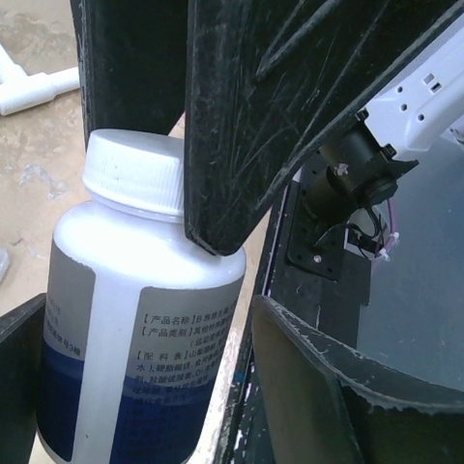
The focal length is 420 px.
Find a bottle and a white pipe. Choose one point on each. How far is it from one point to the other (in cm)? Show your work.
Bottle: at (143, 292), depth ≈ 8.9 cm
White pipe: at (9, 70), depth ≈ 49.5 cm
Offset in the image plane ≈ 28.3 cm
Depth offset = 49.5 - 8.9 = 40.6 cm
Straight-line distance = √(offset in the image plane² + depth offset²) = √(28.3² + 40.6²) = 49.5 cm
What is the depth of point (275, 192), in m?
0.090
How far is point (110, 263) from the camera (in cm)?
8.9
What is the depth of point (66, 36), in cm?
59.0
